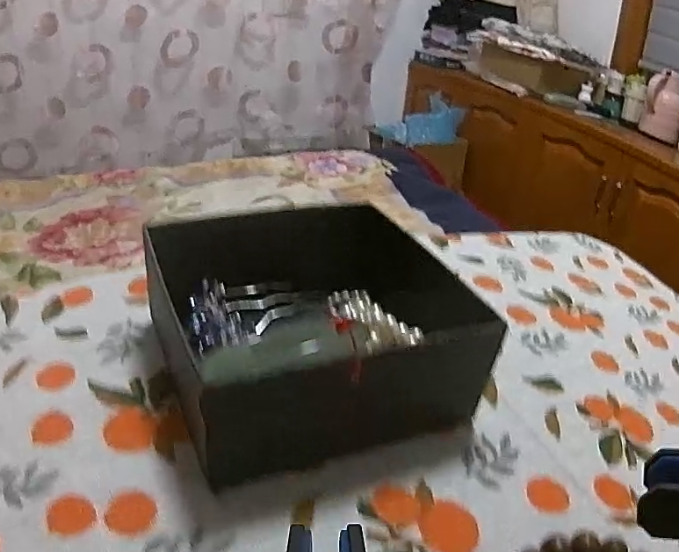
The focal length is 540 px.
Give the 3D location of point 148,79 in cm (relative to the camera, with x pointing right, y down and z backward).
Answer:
(-68.9, -76.9, -185.4)

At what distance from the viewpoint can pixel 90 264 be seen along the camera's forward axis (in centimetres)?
90.1

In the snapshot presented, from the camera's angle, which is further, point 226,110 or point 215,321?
point 226,110

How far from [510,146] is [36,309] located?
176.1 cm

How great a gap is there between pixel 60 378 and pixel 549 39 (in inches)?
75.94

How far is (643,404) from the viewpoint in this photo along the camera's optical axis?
0.27 meters

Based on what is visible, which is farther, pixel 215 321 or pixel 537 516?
pixel 215 321

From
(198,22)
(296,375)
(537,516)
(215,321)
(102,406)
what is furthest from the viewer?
(198,22)

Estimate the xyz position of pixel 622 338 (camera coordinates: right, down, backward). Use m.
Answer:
(0.194, 0.034, -0.334)

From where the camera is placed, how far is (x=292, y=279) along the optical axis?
30.7cm

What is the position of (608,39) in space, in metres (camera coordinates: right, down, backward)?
(1.010, -0.977, -1.773)

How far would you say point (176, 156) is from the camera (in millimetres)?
2045

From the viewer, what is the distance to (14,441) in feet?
0.65

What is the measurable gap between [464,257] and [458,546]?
25.0cm

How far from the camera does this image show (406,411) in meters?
0.21

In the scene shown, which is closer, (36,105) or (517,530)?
(517,530)

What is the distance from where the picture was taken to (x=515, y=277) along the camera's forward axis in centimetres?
38.4

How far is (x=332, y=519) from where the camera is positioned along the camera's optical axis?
0.19 m

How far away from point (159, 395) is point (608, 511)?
0.21 meters

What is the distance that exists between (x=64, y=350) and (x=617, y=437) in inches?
11.60

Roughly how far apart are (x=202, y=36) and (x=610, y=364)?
1.95 metres

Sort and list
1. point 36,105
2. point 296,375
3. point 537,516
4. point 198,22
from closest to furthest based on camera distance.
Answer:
point 296,375 → point 537,516 → point 36,105 → point 198,22

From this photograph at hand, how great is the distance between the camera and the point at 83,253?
0.94m
